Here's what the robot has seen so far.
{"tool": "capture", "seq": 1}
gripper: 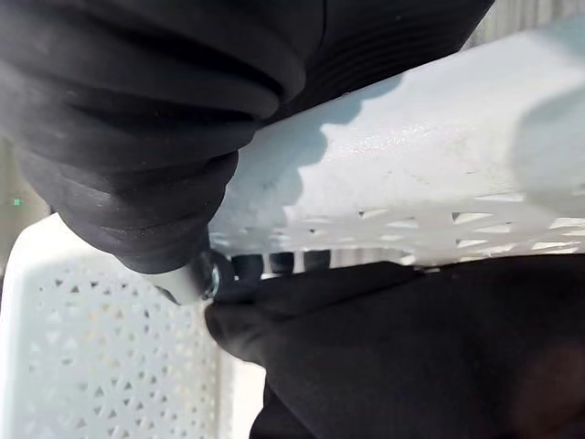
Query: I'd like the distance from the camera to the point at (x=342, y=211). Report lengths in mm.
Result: 84
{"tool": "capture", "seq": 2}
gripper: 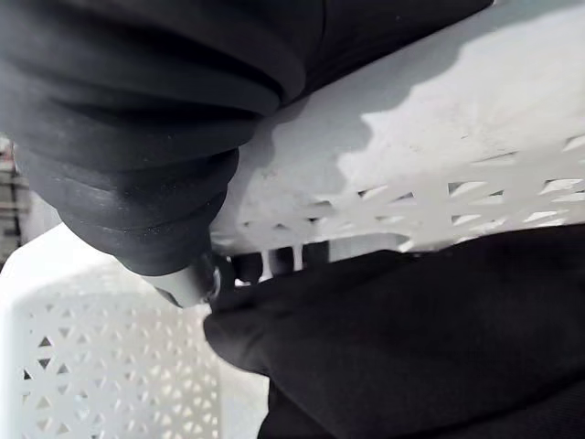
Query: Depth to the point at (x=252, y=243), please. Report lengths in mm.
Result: 113
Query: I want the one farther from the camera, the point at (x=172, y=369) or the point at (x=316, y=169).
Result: point at (x=172, y=369)
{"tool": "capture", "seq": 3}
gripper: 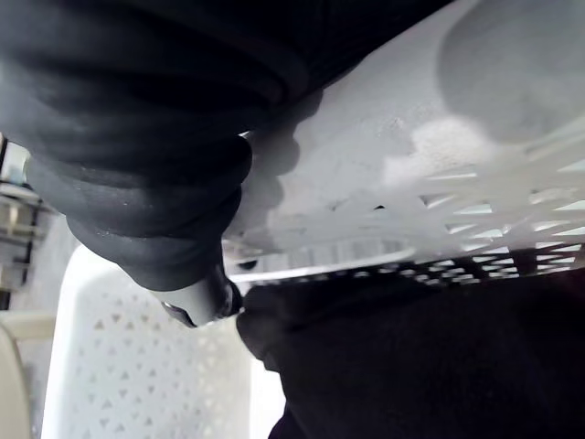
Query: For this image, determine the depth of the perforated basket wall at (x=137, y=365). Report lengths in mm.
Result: 189
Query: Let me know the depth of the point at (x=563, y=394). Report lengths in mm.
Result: 106
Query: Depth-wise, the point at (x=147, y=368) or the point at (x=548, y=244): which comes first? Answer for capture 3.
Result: point at (x=548, y=244)
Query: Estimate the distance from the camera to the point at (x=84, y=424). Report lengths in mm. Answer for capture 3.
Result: 160
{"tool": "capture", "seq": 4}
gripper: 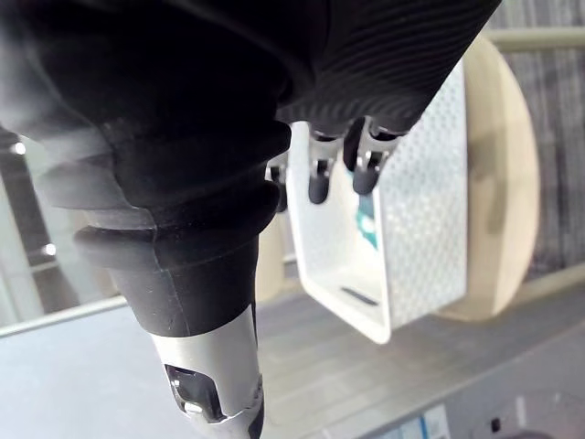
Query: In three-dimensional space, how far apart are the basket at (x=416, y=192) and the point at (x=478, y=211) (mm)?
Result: 89
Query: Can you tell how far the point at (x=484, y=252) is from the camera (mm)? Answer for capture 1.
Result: 122
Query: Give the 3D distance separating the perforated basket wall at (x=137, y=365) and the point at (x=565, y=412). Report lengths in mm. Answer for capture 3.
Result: 231
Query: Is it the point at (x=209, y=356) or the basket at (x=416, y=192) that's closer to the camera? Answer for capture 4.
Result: point at (x=209, y=356)
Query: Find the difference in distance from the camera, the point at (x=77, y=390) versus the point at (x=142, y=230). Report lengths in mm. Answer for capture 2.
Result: 92
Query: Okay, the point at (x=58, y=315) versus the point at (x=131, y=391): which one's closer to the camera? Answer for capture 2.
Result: point at (x=58, y=315)
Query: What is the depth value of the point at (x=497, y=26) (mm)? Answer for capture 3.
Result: 49
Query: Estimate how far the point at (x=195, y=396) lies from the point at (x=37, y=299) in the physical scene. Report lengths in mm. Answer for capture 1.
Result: 140
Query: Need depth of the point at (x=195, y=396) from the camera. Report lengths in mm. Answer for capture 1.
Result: 226
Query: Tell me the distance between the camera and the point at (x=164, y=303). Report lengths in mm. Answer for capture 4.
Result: 61
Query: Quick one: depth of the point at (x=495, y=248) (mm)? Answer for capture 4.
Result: 343
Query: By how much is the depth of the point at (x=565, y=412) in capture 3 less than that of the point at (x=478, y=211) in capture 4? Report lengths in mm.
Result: 237
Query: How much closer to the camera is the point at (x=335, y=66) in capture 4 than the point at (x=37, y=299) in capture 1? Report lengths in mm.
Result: 83
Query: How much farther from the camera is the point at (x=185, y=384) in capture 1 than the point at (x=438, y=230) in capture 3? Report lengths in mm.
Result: 119
